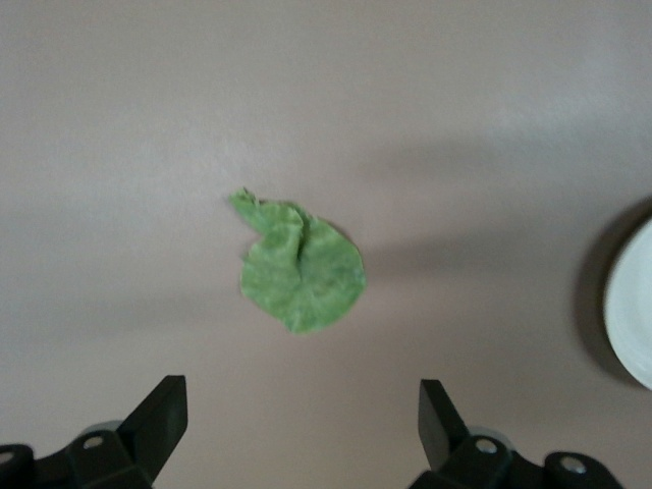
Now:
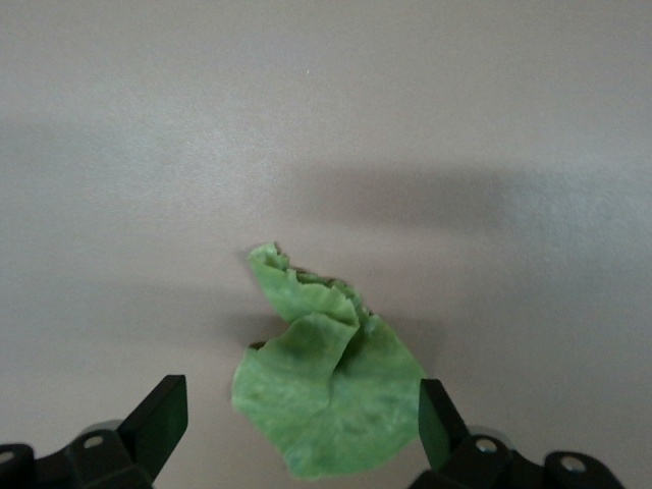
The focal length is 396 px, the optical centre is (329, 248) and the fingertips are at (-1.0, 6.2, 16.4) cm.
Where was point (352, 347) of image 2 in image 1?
[305, 240]
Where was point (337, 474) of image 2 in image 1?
[320, 326]
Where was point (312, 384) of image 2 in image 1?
[287, 270]
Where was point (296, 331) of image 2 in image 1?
[269, 238]
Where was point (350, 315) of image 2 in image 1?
[297, 218]
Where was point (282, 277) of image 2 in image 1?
[252, 206]
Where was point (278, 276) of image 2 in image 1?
[249, 206]
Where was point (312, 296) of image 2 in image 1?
[271, 212]
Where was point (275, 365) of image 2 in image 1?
[261, 263]
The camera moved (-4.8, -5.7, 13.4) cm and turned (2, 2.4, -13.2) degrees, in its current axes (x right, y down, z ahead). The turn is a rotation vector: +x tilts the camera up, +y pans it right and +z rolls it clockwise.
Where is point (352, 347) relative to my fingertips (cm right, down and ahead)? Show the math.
Same point in image 1: (305, 240)
Lens distortion: small
With the camera's turn undone = (305, 240) rotated by (-2, -2.4, 13.2) degrees = (289, 247)
Disparity in y = 247 − 347 = -100 px
Pixels from centre = 247 − 248 = -1 px
Depth = (focal length × move down − pixels from centre × move ahead) ÷ disparity = (396 × (-5.7) − (-1) × 13.4) ÷ (-100) = (-2257.2 − (-13.4)) ÷ (-100) = -2243.8 ÷ (-100) = 22.4 cm
Right of the camera = (x − centre x) × depth ÷ focal length = (352 − 329) × 22.4 ÷ 396 = 1.3 cm
Down from the camera = (y − centre y) × depth ÷ focal length = (347 − 248) × 22.4 ÷ 396 = 5.6 cm
From the fingertips = (right, down, depth) − fingertips = (1.3, 5.6, 22.4) − (-1.0, 6.2, 16.4) = (2.3, -0.6, 6.0) cm
Would the fingertips close on that exact spot? no
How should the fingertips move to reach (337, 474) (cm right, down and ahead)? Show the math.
Same point in image 1: (320, 326)
Lens distortion: small
With the camera's turn undone = (320, 326) rotated by (-2, -2.4, 13.2) degrees = (284, 334)
Disparity in y = 334 − 474 = -140 px
Pixels from centre = 334 − 248 = 86 px
Depth = (focal length × move down − pixels from centre × move ahead) ÷ disparity = (396 × (-5.7) − 86 × 13.4) ÷ (-140) = (-2257.2 − 1152.4) ÷ (-140) = -3409.6 ÷ (-140) = 24.4 cm
Right of the camera = (x − centre x) × depth ÷ focal length = (337 − 329) × 24.4 ÷ 396 = 0.5 cm
Down from the camera = (y − centre y) × depth ÷ focal length = (474 − 248) × 24.4 ÷ 396 = 13.9 cm
From the fingertips = (right, down, depth) − fingertips = (0.5, 13.9, 24.4) − (-1.0, 6.2, 16.4) = (1.5, 7.7, 8.0) cm
Would the fingertips close on that exact spot? no
